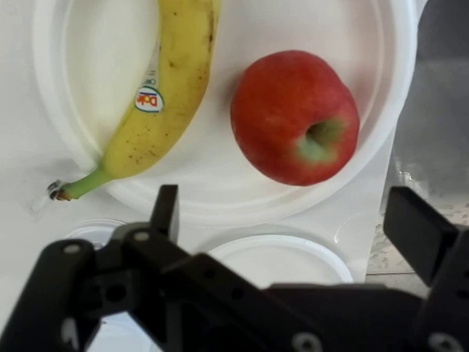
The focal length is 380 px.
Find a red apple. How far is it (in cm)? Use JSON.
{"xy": [290, 116], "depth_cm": 19.3}
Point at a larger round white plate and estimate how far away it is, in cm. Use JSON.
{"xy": [107, 80], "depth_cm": 24.2}
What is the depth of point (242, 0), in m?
0.219
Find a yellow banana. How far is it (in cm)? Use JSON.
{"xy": [180, 80], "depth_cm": 21.5}
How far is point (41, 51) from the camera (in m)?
0.217
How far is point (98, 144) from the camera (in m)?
0.255
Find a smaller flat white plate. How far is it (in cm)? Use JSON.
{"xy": [280, 259], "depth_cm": 31.9}
